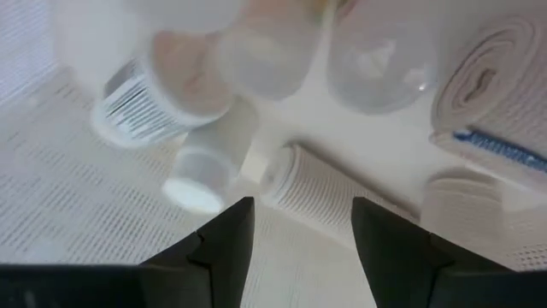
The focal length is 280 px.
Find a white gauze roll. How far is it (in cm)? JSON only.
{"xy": [491, 102], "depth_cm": 10.2}
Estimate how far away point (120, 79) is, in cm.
14.5
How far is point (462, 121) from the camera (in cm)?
10.9
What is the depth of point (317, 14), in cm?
13.3
